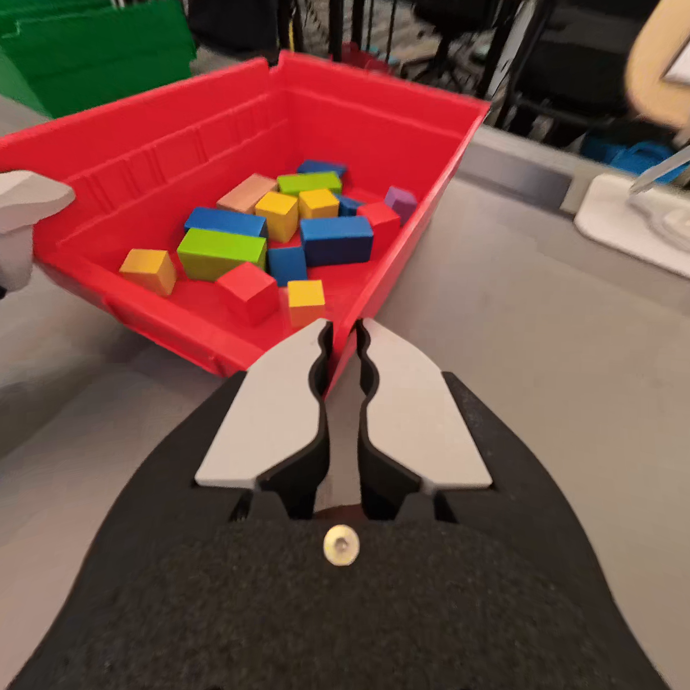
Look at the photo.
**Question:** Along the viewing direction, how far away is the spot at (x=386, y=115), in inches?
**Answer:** 10.9

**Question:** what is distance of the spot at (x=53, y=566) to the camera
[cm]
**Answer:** 14.8

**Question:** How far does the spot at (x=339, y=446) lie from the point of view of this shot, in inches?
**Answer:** 7.4

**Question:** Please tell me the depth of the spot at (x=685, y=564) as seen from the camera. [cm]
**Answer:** 16.6

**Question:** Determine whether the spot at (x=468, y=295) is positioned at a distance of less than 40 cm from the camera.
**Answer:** Yes.

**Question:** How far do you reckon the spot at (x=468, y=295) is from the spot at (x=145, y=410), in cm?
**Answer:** 27.4

